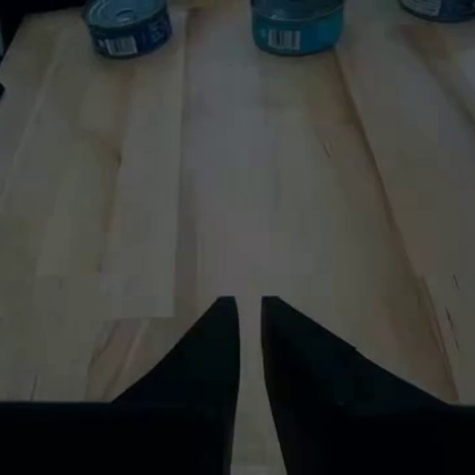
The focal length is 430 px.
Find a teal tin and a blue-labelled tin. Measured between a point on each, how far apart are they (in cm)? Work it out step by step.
Teal tin: at (298, 27), depth ~ 36.6 cm
Blue-labelled tin: at (128, 24), depth ~ 40.0 cm
Gap across the image ~ 15.4 cm
Depth gap = 40.0 - 36.6 = 3.4 cm
Total distance = sqrt(gap across the image**2 + depth gap**2) = sqrt(15.4**2 + 3.4**2) = 15.8 cm
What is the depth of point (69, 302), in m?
0.259
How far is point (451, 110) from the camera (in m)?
0.320
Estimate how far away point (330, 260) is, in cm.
25.5
